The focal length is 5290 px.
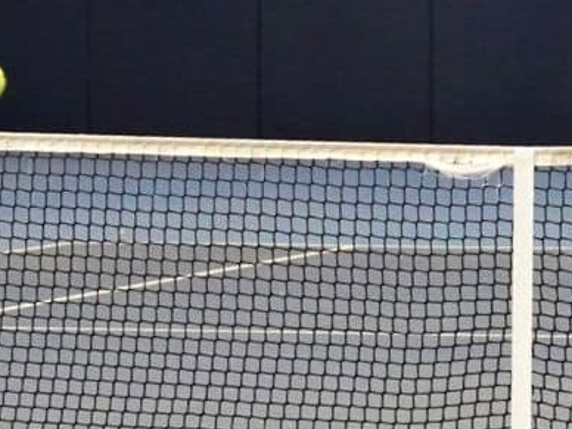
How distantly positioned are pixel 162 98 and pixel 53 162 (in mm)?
838

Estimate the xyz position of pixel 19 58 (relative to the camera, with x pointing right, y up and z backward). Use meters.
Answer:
(-1.65, 0.97, -32.76)

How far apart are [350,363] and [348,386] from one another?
2.88 ft

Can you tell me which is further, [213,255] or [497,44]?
[497,44]

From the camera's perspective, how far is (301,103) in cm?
3218

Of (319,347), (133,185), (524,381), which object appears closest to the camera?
(524,381)

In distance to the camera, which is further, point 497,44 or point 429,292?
point 497,44

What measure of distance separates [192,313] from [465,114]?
12746 millimetres

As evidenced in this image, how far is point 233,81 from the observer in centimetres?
3218

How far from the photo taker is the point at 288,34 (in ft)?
105

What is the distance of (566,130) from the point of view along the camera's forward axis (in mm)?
31487

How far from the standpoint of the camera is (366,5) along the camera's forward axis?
3179 centimetres

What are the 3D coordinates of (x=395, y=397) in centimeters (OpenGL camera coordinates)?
(33, -54, -1566)

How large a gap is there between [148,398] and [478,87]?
16.2m

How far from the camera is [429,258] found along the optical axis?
19.5 m

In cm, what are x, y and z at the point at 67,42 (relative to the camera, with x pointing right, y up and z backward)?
(-135, 106, -3259)

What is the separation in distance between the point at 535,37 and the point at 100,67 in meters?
2.90

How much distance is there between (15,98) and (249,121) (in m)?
1.52

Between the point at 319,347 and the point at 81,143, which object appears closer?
the point at 81,143

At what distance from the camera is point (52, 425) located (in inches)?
585

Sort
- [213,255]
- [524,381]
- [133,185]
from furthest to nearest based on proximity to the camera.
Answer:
[133,185] > [213,255] > [524,381]

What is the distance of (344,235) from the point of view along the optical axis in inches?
940

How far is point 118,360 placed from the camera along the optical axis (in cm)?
1682
